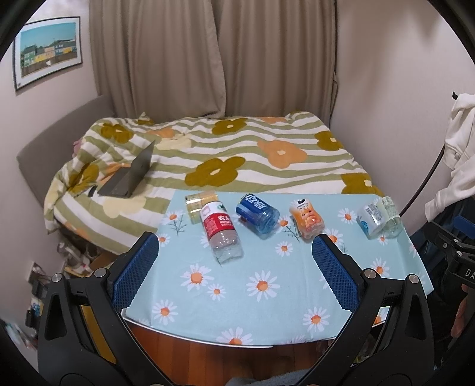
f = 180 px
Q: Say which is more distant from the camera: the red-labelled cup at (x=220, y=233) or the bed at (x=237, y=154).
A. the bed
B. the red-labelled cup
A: A. the bed
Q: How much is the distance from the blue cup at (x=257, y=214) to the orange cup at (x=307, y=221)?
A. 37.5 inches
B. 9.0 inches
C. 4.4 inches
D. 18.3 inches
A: C. 4.4 inches
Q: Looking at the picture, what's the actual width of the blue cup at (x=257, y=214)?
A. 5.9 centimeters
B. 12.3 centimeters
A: A. 5.9 centimeters
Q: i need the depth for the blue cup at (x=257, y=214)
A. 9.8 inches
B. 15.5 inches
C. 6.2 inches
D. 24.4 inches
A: B. 15.5 inches
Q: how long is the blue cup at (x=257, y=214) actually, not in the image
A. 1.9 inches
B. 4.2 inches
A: B. 4.2 inches
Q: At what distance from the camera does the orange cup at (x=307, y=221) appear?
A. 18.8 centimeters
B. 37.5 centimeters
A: B. 37.5 centimeters
